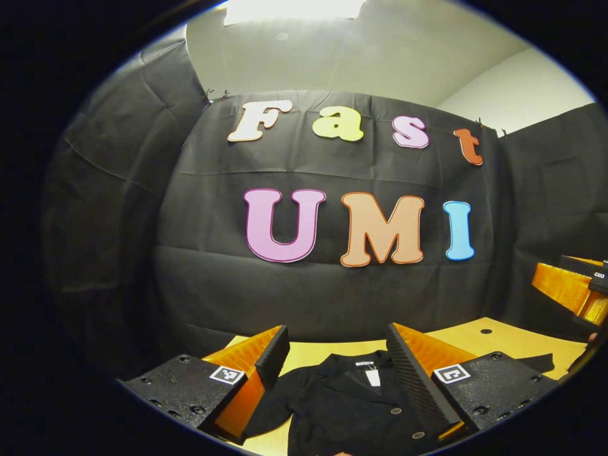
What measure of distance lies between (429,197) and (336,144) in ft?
1.49

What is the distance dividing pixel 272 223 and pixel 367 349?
604mm

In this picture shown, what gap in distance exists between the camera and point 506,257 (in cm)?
60.4

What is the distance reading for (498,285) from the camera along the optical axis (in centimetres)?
58.8

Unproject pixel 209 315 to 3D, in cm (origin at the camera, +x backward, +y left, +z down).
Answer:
(-66.1, 39.0, 38.1)

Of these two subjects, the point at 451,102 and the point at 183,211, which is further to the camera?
the point at 451,102

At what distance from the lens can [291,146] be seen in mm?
765

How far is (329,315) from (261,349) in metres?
0.61

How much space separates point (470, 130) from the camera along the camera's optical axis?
2.353ft

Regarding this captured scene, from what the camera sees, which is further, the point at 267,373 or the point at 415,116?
the point at 415,116

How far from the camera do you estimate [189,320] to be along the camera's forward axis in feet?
2.16

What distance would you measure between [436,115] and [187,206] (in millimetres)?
1329

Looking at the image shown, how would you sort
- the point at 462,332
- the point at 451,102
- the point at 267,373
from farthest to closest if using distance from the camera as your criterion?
the point at 451,102
the point at 462,332
the point at 267,373

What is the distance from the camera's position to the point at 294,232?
0.71 meters

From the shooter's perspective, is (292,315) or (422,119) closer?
(292,315)

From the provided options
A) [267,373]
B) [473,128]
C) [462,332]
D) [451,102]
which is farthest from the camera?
[451,102]

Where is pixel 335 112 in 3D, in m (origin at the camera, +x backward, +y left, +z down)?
(-0.777, -0.119, -0.606)

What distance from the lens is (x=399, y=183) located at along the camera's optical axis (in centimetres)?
70.4

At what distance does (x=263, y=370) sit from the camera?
0.08 metres

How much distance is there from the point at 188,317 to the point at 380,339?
78.2 cm

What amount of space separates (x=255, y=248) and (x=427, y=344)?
2.206 ft

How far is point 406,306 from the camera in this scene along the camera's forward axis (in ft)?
2.06

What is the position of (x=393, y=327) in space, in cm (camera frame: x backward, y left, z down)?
(-12.5, -6.5, 8.8)
